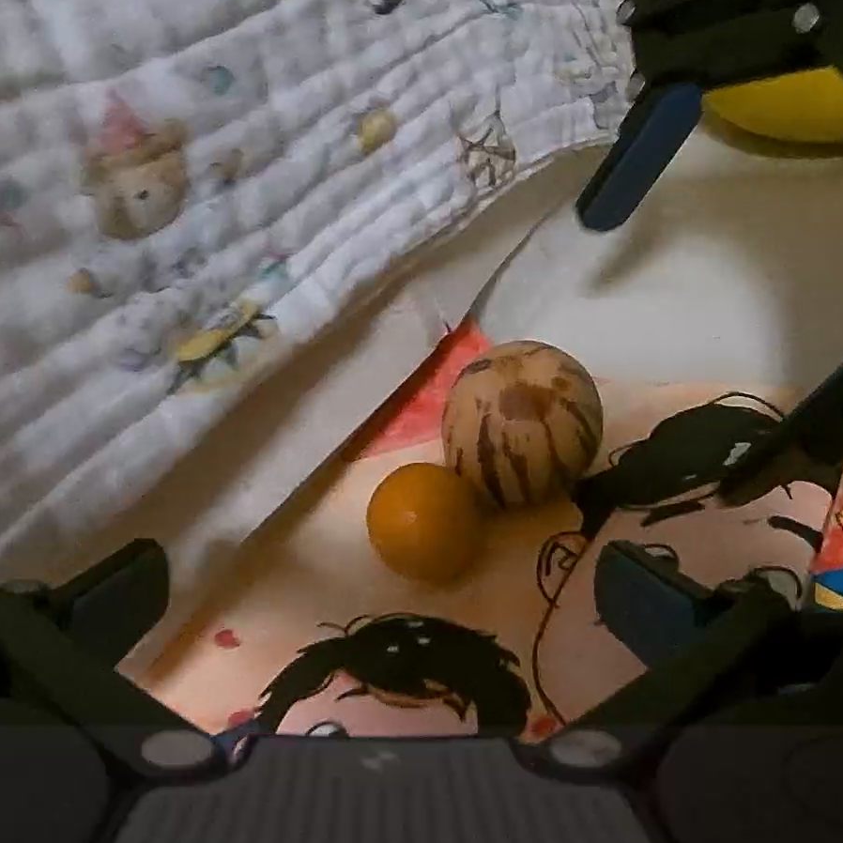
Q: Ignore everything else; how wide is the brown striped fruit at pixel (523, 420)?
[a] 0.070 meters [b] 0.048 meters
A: [b] 0.048 meters
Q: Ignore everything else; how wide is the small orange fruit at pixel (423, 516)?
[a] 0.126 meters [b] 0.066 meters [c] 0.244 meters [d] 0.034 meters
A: [d] 0.034 meters
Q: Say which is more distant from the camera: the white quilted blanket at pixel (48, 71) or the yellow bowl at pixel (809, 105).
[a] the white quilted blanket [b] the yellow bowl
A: [b] the yellow bowl
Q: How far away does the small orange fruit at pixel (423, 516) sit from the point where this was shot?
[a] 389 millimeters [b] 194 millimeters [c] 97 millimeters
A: [b] 194 millimeters
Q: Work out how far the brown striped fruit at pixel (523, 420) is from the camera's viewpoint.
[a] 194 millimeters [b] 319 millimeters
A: [a] 194 millimeters
